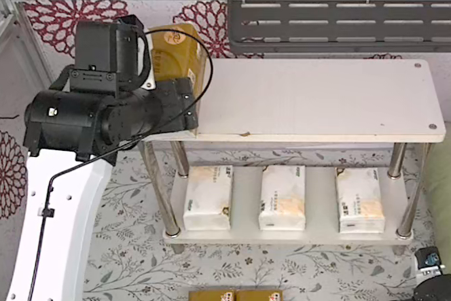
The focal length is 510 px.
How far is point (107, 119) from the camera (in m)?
0.476
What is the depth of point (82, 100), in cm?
47.9
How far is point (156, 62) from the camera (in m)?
0.708
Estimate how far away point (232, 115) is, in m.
0.808
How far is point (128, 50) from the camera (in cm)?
53.8
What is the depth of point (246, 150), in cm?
124.9
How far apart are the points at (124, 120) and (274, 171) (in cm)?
54.9
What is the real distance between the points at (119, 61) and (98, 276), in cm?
61.4
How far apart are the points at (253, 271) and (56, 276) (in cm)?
59.6
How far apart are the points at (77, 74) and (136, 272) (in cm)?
58.6
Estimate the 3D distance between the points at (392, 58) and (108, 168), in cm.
78.0
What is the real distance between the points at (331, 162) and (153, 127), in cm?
63.6
